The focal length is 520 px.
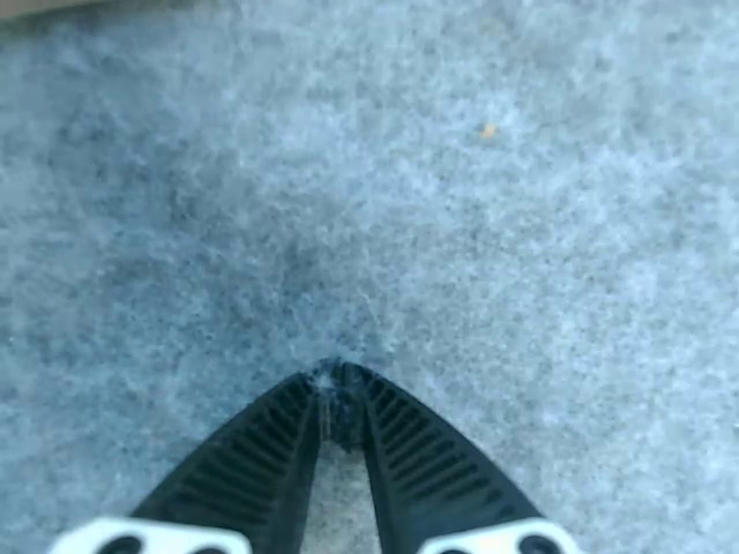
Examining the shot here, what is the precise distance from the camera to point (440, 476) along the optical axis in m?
0.09

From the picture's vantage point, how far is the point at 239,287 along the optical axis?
116 mm

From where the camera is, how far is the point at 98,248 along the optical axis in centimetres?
11.6

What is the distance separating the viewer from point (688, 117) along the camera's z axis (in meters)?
0.11

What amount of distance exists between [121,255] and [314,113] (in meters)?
0.05

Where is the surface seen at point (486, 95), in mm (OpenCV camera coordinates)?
(22, -39, 112)

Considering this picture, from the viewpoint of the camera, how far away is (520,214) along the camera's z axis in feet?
0.37

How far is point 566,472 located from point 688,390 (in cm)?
3.3

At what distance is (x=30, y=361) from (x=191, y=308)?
0.129ft

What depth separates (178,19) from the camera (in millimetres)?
106

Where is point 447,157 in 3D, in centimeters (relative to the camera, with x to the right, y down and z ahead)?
(1.4, -2.6, 11.3)

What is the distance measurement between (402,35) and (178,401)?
9.5cm

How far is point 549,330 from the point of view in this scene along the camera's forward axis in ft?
0.38

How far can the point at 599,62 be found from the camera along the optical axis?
0.11 metres

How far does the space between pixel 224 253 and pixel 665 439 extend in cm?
10.7

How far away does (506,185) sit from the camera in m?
0.11

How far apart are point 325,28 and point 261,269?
0.172 ft

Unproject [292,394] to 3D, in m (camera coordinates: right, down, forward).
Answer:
(-0.019, 0.024, 0.109)
